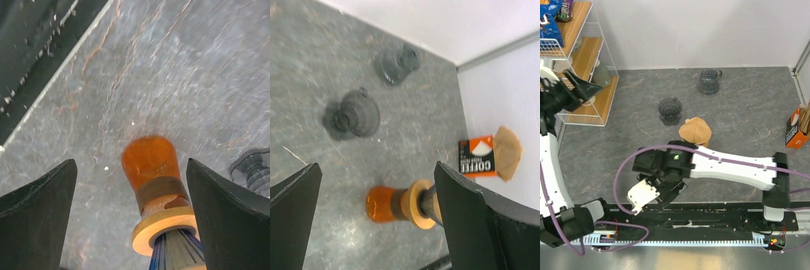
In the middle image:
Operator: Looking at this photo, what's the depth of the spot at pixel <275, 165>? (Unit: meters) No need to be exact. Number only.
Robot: 0.43
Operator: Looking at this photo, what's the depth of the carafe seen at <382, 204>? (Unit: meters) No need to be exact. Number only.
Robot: 0.54
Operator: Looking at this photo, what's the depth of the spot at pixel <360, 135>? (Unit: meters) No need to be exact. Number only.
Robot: 0.53
